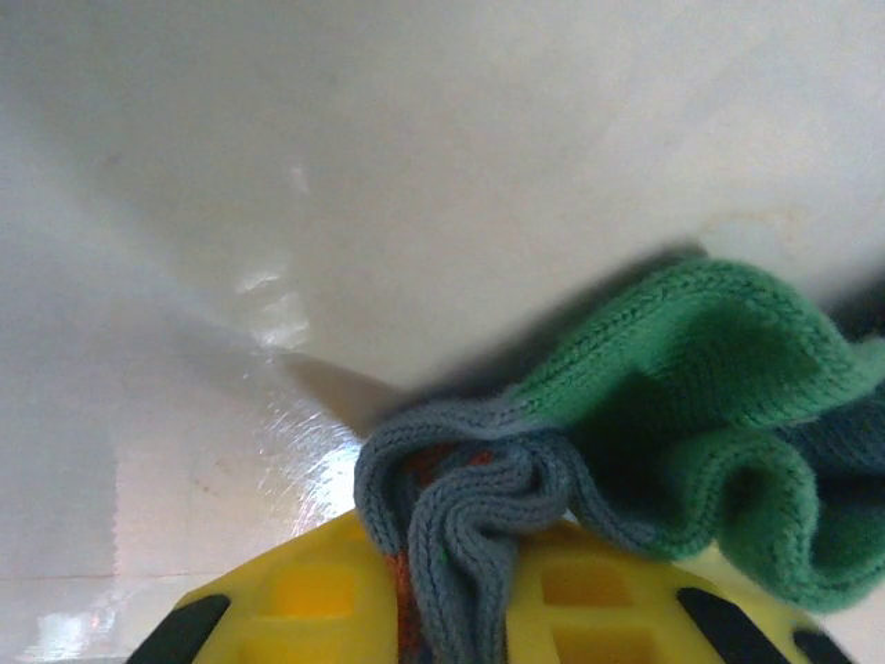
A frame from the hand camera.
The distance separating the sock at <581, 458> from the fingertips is 34 mm.
